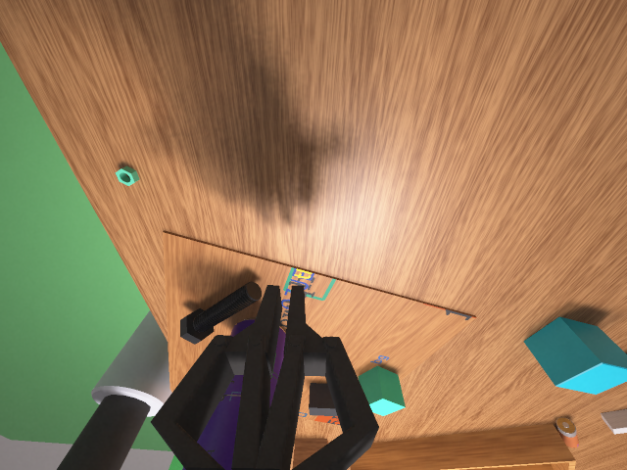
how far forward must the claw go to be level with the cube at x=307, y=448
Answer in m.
0.034 meters
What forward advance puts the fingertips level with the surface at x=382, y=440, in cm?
4.5 centimeters
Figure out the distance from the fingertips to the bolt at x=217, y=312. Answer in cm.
8.7 centimeters
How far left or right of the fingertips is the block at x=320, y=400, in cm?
right: 2.3 centimeters
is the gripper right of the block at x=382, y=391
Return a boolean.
false
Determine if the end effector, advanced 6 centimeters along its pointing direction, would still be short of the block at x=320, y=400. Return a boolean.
false
